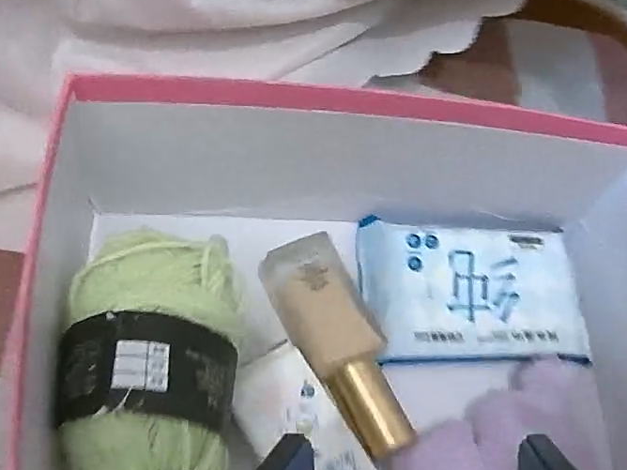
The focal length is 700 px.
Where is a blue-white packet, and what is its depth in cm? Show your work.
Pixel: (446, 295)
Edges: (473, 230), (473, 360)
Apparent size = 360 - 230 = 130 px
True size ~ 7.0 cm
Depth = focal length * true size / apparent size = 700 * 7.0 / 130 = 37.7 cm
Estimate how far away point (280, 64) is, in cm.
36.6
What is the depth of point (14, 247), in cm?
31.8
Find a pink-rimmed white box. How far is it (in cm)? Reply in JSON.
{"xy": [252, 163], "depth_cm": 31.8}
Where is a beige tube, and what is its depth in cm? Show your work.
Pixel: (315, 298)
Edges: (287, 243), (394, 451)
Apparent size = sqrt((394 - 287)**2 + (451 - 243)**2) = 234 px
True size ~ 10.8 cm
Depth = focal length * true size / apparent size = 700 * 10.8 / 234 = 32.3 cm
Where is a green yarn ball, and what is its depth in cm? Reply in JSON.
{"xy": [122, 455], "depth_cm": 22.9}
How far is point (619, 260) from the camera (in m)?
0.36
